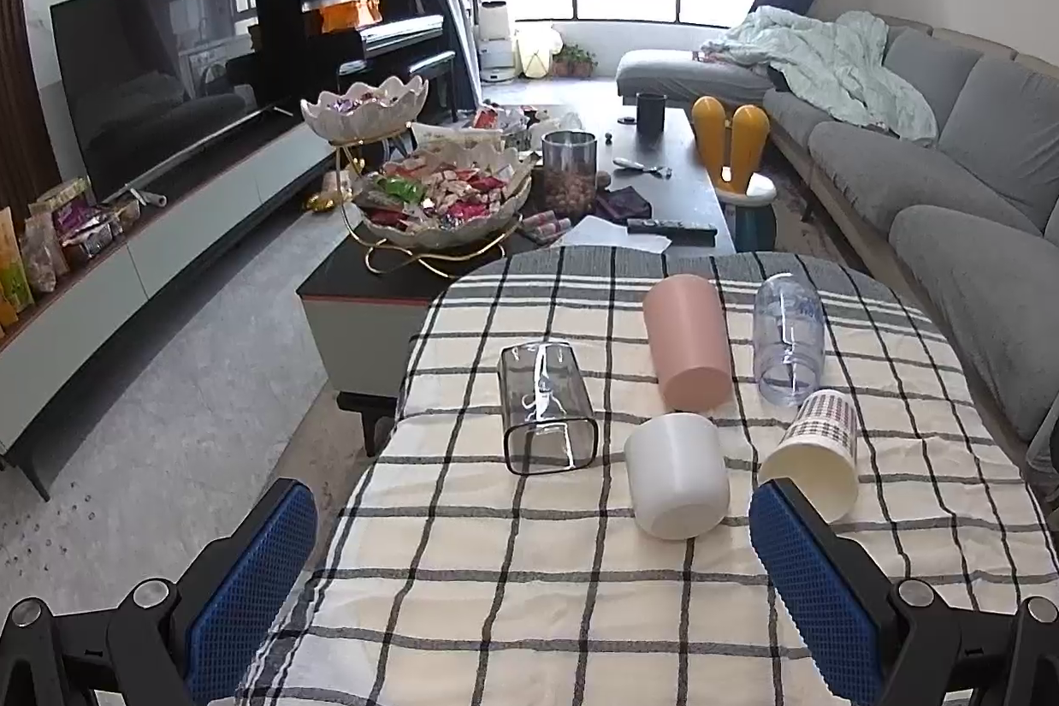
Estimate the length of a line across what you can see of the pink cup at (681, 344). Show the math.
True size: about 6.6 cm
Edge pixels: (651, 350), (727, 336)
Size in pixels = sqrt((727 - 651)^2 + (350 - 336)^2) = 77 px
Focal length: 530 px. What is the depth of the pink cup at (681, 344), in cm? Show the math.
Distance from the camera = focal length * true size / size in pixels = 530 * 6.6 / 77 = 45.4 cm
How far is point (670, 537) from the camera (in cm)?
32.3
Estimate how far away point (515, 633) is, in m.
0.284
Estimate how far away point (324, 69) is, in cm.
210.4
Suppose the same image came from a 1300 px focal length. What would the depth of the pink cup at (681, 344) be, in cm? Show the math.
Distance from the camera = focal length * true size / size in pixels = 1300 * 6.6 / 77 = 111.4 cm
